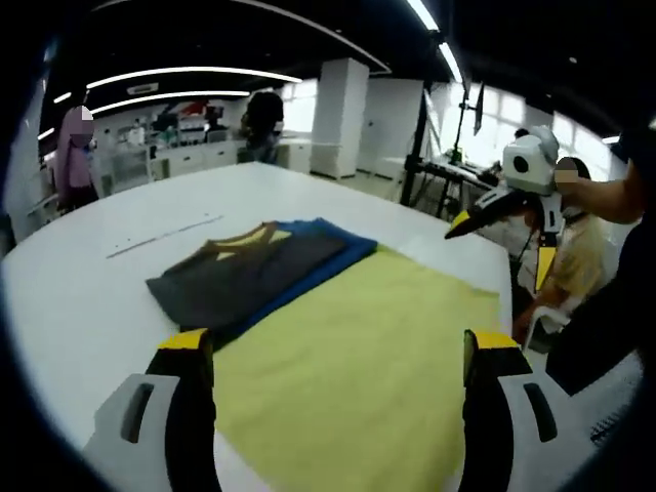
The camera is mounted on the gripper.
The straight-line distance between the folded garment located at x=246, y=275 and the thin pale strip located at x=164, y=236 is 0.24 meters.
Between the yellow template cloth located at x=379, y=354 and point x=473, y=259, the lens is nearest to the yellow template cloth located at x=379, y=354.
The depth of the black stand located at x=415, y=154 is 0.74 meters.
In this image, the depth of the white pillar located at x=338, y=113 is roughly 3.74 meters.
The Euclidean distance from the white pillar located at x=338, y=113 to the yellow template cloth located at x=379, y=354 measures 4.40 meters.
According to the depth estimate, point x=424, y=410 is 0.14 meters from the camera.
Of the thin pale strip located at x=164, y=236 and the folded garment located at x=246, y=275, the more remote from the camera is the thin pale strip.
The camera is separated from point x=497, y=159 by 3.26 meters.
